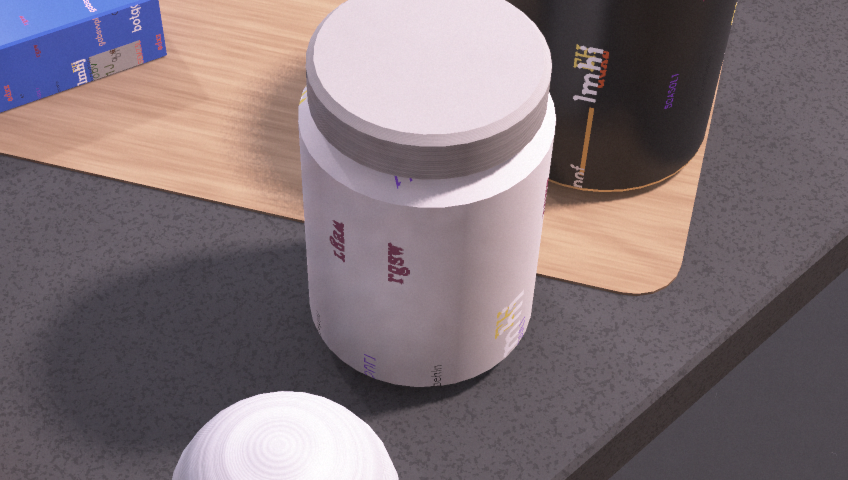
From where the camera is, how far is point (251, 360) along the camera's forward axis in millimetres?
404

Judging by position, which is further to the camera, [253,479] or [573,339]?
[573,339]

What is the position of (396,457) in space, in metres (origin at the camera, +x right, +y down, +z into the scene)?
(-0.008, 0.060, 0.384)

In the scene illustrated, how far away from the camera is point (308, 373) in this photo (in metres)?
0.40

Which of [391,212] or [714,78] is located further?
[714,78]

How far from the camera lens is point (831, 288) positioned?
1.53 m

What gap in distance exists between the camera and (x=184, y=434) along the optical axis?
38.7cm

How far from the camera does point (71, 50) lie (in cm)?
46.4

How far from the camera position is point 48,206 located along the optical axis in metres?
0.44

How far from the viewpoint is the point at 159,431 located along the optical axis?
0.39m

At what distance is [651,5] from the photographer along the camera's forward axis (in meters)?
0.39

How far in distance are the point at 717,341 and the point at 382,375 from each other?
10.1cm

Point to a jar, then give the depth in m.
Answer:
[424,183], 0.334 m

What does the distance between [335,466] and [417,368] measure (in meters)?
0.07

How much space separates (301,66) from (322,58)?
0.15 metres

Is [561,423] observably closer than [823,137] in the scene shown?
Yes

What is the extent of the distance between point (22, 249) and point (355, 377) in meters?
0.11

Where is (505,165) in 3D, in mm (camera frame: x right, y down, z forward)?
(20, -18, 339)
